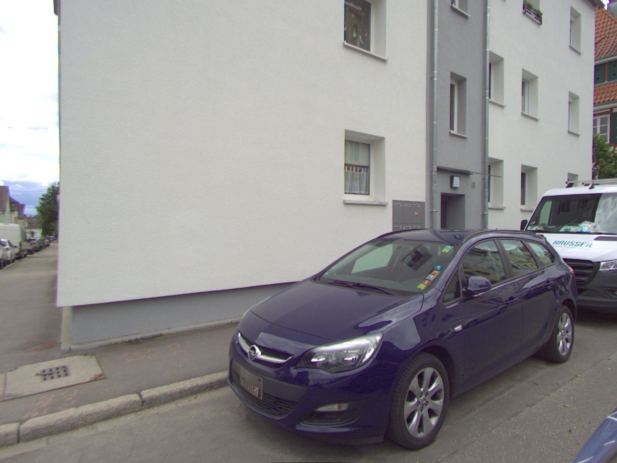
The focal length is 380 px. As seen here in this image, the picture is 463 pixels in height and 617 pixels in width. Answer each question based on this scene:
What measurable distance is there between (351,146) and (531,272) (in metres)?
4.39

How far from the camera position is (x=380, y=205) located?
746 cm

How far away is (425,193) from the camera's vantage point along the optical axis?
8294 mm

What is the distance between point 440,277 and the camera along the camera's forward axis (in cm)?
491

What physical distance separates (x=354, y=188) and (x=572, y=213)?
4642mm

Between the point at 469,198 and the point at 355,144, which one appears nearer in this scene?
the point at 355,144

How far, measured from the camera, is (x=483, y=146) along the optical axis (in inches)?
382

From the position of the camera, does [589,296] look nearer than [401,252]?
No

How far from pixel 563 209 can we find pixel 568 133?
254 inches

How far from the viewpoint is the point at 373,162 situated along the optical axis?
25.6 feet

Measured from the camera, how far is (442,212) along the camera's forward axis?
8.66 m

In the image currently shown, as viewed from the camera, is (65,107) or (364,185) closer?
(65,107)

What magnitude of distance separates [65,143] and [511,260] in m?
5.00

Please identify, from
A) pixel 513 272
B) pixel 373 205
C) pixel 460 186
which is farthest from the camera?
pixel 460 186

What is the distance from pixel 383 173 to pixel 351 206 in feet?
3.77

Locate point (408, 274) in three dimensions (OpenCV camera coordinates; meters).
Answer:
(1.21, 0.50, 4.55)

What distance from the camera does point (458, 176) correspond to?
8.92m

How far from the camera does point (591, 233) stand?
6.22 metres

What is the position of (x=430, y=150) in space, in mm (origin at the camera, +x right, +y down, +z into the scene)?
(2691, -1706, 8366)

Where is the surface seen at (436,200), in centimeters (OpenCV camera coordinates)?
(281, -66, 831)

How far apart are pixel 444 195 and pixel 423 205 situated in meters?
1.53

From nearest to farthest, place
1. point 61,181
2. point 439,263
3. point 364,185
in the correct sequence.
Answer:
1. point 439,263
2. point 61,181
3. point 364,185

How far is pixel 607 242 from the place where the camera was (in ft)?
19.3
